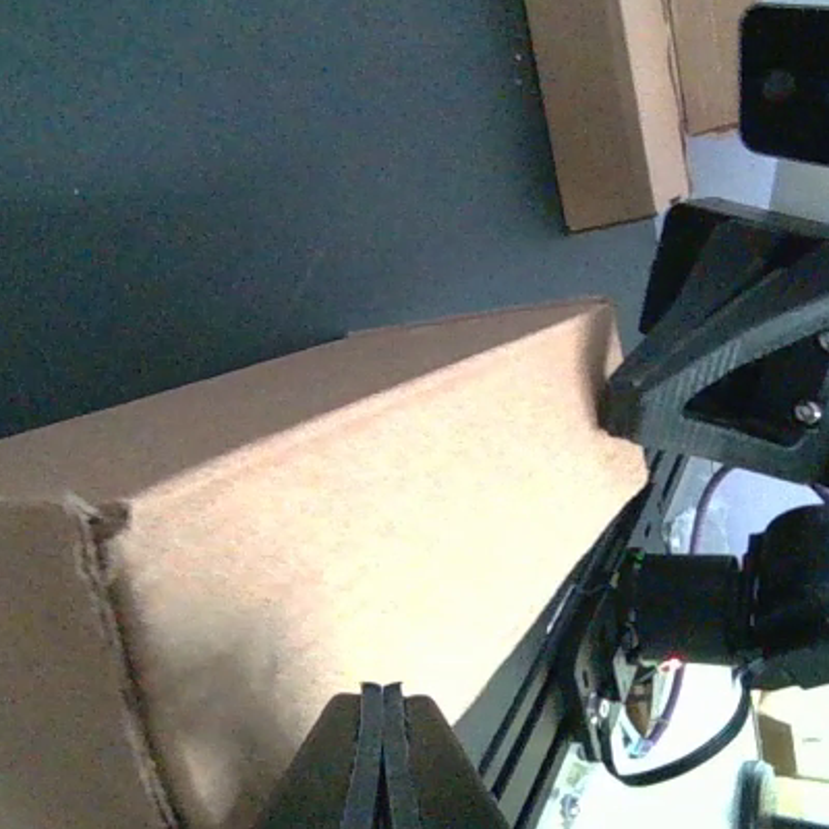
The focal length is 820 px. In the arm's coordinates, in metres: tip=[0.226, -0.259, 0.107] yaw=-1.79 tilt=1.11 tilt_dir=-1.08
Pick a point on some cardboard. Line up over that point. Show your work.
Cardboard: pixel (63, 645)
Where the gripper would land: (302, 725)
Gap right in the picture: about -0.027 m
Gap up in the picture: about 0.010 m
Picture right, in the arm's axes = (cos(yaw), sin(yaw)) = (cos(-1.79), sin(-1.79)) = (-0.217, -0.976)
Picture up, in the arm's axes = (-sin(yaw), cos(yaw)) = (0.976, -0.217)
Move = gap right * picture right + gap up * picture up = -0.027 * (-0.217, -0.976) + 0.010 * (0.976, -0.217) = (0.016, 0.024) m
Goal = tip + move = (0.226, -0.259) + (0.016, 0.024) = (0.242, -0.235) m
Distance to move = sqrt(0.016^2 + 0.024^2) = 0.029 m
Lined up already (within 0.02 m)? 0.029 >= 0.02, so no
